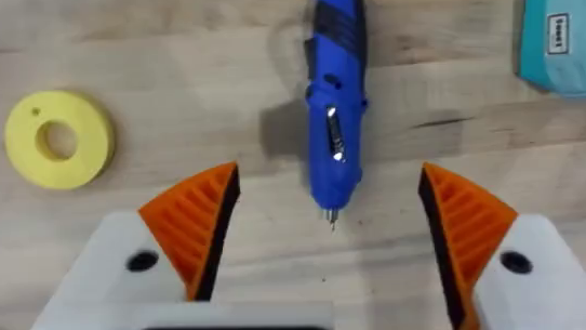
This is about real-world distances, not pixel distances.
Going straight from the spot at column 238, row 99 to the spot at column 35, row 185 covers 212 millimeters.
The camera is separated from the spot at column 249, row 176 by 394 millimeters.
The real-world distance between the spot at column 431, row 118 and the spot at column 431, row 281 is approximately 176 millimeters.
